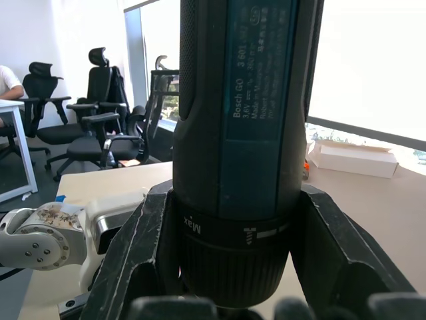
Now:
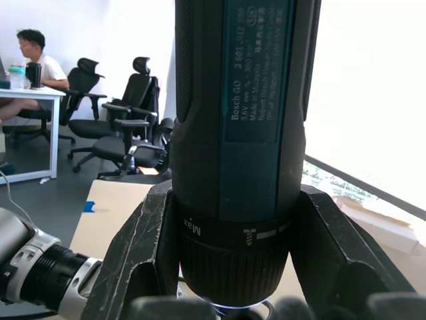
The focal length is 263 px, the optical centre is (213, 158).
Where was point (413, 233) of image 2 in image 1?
[393, 157]
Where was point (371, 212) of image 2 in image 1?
[349, 146]
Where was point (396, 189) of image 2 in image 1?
[371, 121]
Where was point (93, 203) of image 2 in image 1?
[64, 197]
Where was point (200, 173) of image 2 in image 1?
on the gripper
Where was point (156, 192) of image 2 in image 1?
on the gripper
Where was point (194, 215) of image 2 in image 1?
on the gripper
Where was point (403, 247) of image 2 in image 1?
[385, 173]
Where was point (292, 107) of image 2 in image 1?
on the gripper
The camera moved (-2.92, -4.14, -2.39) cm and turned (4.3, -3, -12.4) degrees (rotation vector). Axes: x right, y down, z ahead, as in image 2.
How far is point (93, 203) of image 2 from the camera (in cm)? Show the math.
In image 1: (64, 197)
Lens distortion: small
Corrected for the turn = (64, 197) rotated by (-4.3, 3, 12.4) degrees = (73, 185)
Shift in x = 73 - 93 = -20 px
Pixels from centre = 73 - 213 = -140 px
Depth = (focal length × move right - pixels from centre × move ahead) / shift = (263 × (-2.92) - (-140) × (-2.39)) / (-20) = (-767.96 - 334.6) / (-20) = -1102.56 / (-20) = 55.1 cm
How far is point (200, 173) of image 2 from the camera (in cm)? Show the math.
In image 1: it moves with the camera, so can't triangulate
Estimated depth ≈ 6.8 cm
